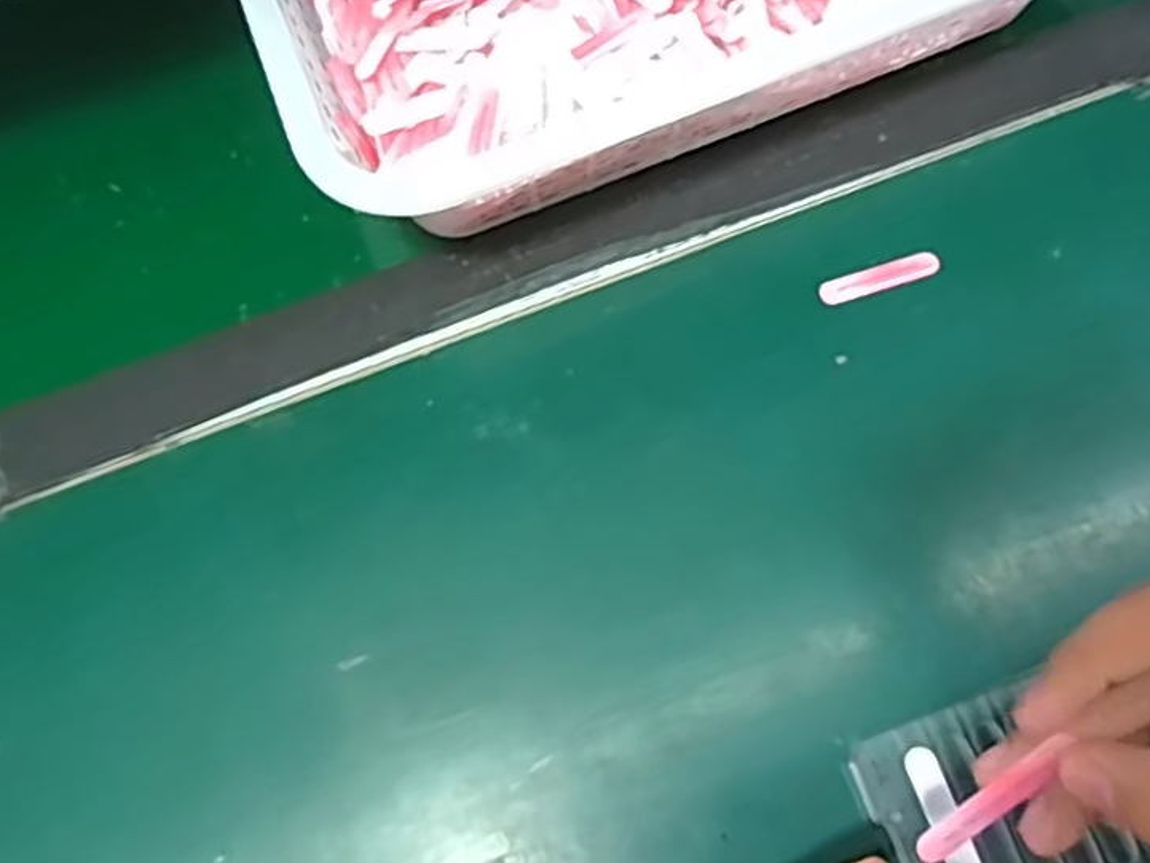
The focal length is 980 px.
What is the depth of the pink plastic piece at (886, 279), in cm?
40.6
